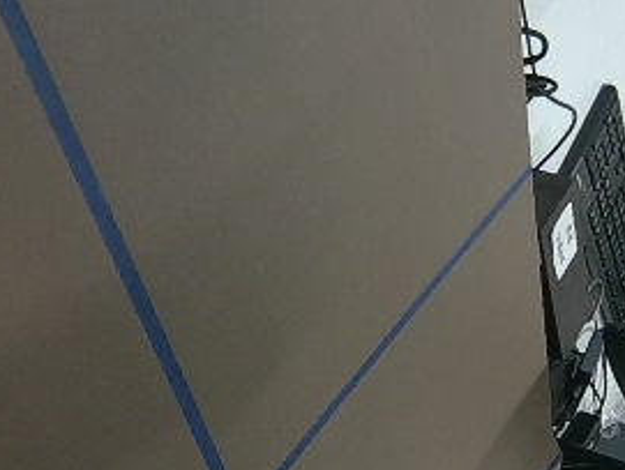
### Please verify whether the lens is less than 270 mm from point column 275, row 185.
no

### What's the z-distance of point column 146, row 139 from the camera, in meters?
I'd say 0.532 m.

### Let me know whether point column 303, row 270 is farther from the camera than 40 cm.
yes

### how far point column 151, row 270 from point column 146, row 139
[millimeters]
Just about 69 mm.

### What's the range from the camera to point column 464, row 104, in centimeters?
That's 77.1 cm.

